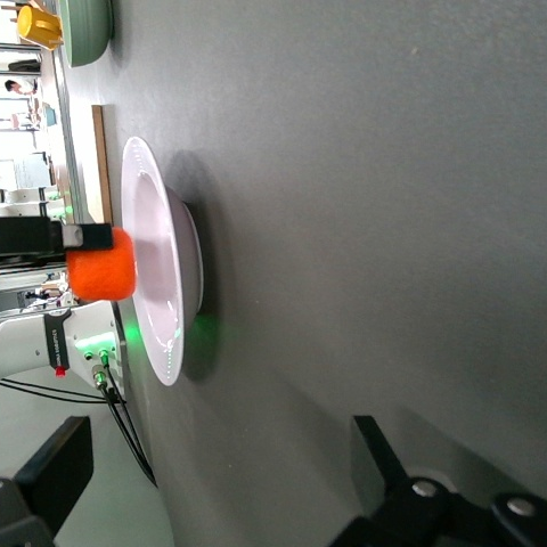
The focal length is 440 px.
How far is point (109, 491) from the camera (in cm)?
79.1
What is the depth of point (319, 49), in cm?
17.7
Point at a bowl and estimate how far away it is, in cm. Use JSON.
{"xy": [87, 19], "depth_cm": 54.2}
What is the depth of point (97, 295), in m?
0.398
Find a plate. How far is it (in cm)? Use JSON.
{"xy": [158, 222], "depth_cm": 42.9}
